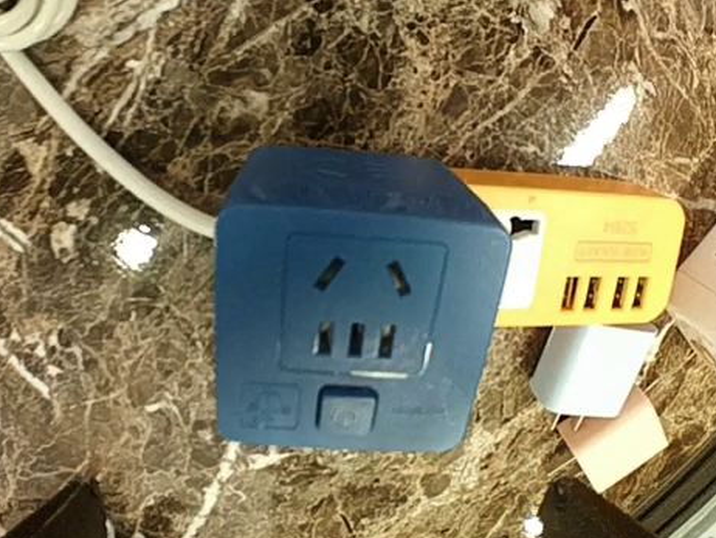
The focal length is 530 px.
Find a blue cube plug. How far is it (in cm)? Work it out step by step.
Position in the image: (354, 312)
Edge pixels: (214, 293), (494, 311)
Apparent size = √((494 − 214)² + (311 − 293)²) = 281 px
Actual size ≈ 5.7 cm
Depth = focal length × actual size ÷ apparent size = 530 × 5.7 ÷ 281 = 10.8 cm
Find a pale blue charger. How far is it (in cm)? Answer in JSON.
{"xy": [589, 366], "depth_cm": 18.6}
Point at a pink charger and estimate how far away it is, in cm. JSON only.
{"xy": [614, 436], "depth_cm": 19.8}
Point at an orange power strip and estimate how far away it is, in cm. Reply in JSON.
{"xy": [594, 269], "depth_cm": 16.8}
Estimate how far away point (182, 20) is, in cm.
17.2
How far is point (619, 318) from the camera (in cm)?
17.5
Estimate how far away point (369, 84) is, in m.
0.180
